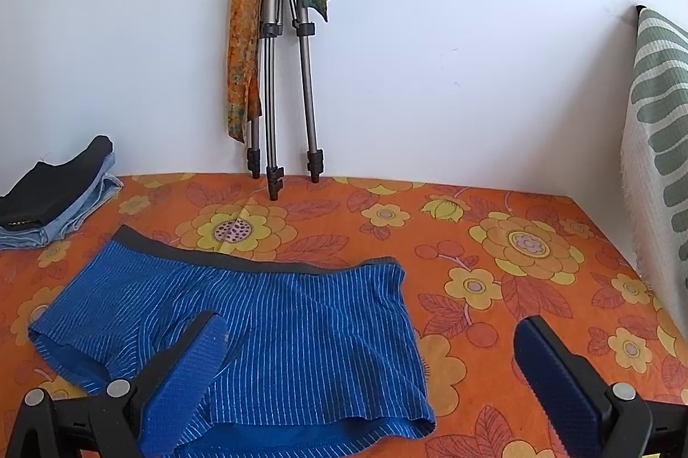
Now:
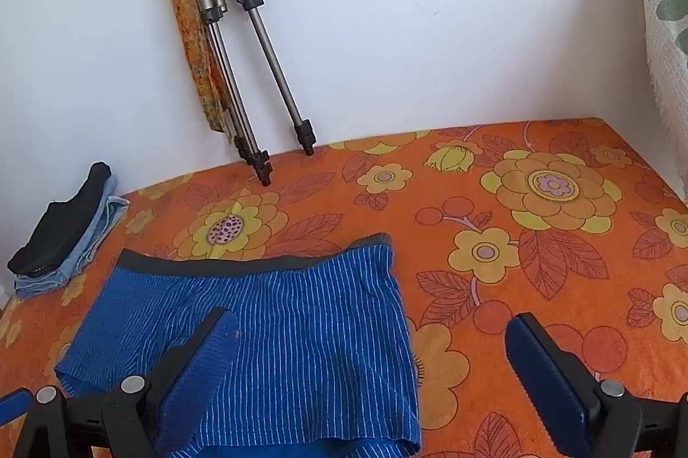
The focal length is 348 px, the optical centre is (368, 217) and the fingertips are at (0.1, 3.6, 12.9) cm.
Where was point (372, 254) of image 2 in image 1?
[386, 271]
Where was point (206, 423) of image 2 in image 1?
[221, 401]
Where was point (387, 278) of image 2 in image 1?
[395, 293]
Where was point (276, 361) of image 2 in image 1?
[294, 350]
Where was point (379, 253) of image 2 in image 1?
[393, 271]
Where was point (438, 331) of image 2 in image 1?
[438, 341]
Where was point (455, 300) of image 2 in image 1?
[451, 318]
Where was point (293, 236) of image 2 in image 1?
[303, 248]
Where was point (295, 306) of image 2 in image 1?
[314, 305]
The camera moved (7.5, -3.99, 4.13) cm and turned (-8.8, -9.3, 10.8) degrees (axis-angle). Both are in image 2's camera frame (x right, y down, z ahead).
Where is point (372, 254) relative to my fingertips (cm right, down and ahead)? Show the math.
Same point in image 1: (386, 271)
Lens distortion: small
Without the rotation = (386, 271) rotated by (8.8, 9.3, -10.8) degrees = (448, 208)
Disparity in x = 448 - 372 = 76 px
Pixels from centre = 448 - 368 = 80 px
Depth = (focal length · move right - pixels from centre · move ahead) / disparity = (348 · 7.5 - 80 · 4.13) / 76 = (2610 - 330.4) / 76 = 2279.6 / 76 = 30.0 cm
Right of the camera = (x - centre x) · depth / focal length = (372 - 368) · 30.0 / 348 = 0.3 cm
Down from the camera = (y - centre y) · depth / focal length = (254 - 217) · 30.0 / 348 = 3.2 cm
From the fingertips = (right, down, depth) - fingertips = (0.3, 3.2, 30.0) - (0.1, 3.6, 12.9) = (0.2, -0.4, 17.1) cm
Between the fingers? no
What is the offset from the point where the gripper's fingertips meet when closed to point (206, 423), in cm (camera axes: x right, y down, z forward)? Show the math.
Same point in image 1: (221, 401)
Lens distortion: too large to triangulate
Depth ≈ 21.0 cm
Right of the camera ≈ -12.4 cm
Down from the camera ≈ 15.7 cm
From the fingertips = (right, down, depth) - fingertips = (-12.4, 15.7, 21.0) - (0.1, 3.6, 12.9) = (-12.5, 12.1, 8.1) cm
Between the fingers? no
